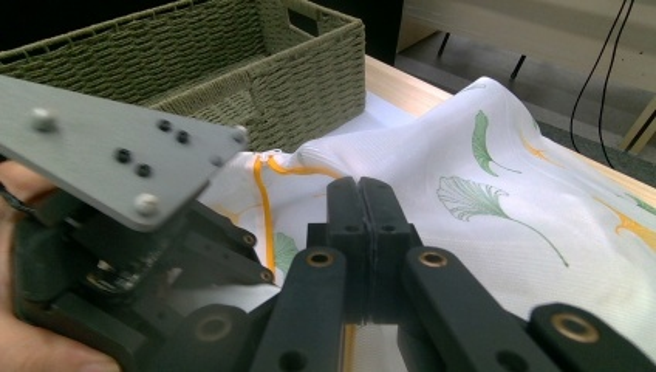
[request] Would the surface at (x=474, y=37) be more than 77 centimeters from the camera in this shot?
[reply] Yes.
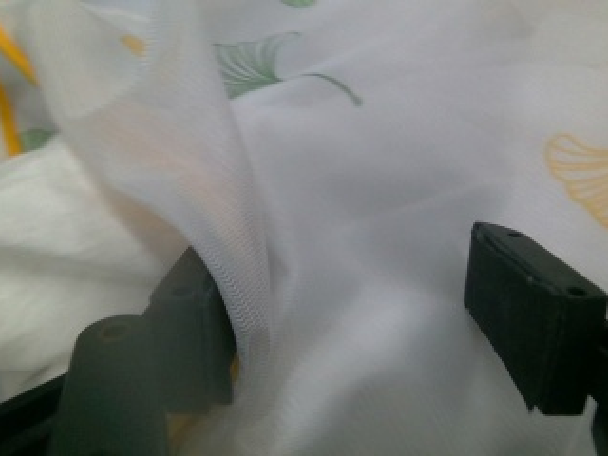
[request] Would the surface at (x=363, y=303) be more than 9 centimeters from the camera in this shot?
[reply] Yes.
